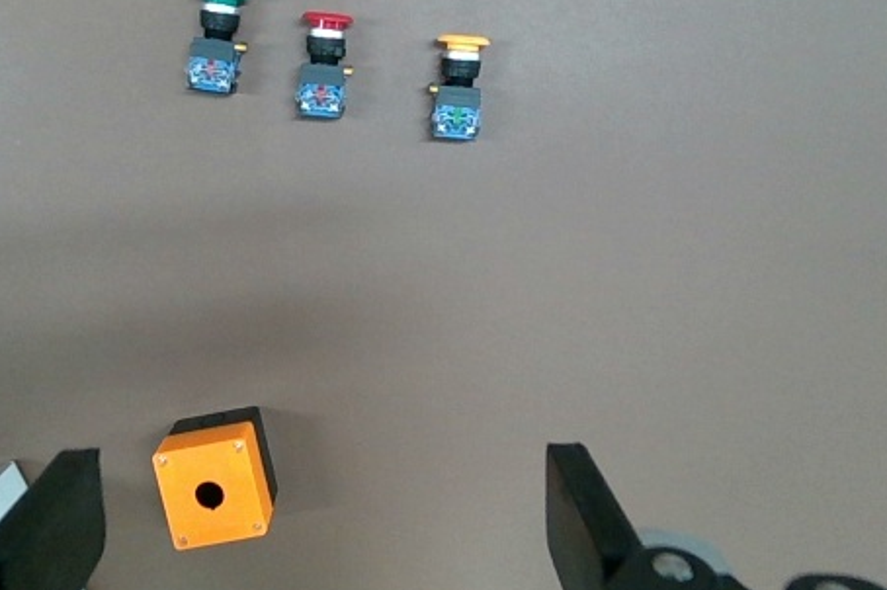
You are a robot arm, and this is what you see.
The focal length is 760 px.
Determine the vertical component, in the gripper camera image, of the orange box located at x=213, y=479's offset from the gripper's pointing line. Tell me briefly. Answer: 20.3 cm down.
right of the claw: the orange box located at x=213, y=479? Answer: No
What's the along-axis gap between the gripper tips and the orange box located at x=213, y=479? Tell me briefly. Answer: Approx. 37.3 cm.
